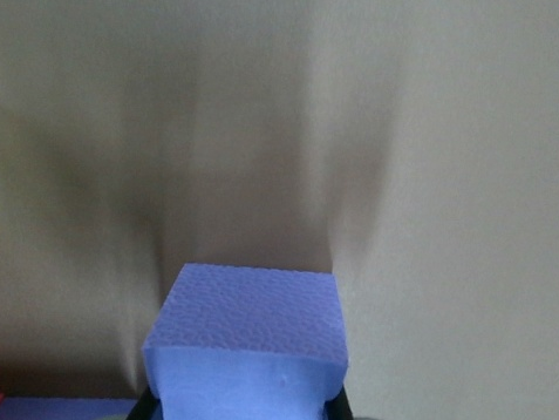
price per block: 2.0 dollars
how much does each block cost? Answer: each block costs 2.0 dollars.
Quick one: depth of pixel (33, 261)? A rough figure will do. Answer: 7 in.
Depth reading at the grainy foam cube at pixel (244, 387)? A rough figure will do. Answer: 5 in.
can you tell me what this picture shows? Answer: a close-up of a blue block with a bumpy top between dark gripper fingers, in front of a plain greyish surface with soft shadows on it.
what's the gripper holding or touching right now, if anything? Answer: it looks like it's holding a blue block with a textured top.
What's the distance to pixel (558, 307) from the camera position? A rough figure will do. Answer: 8 in.
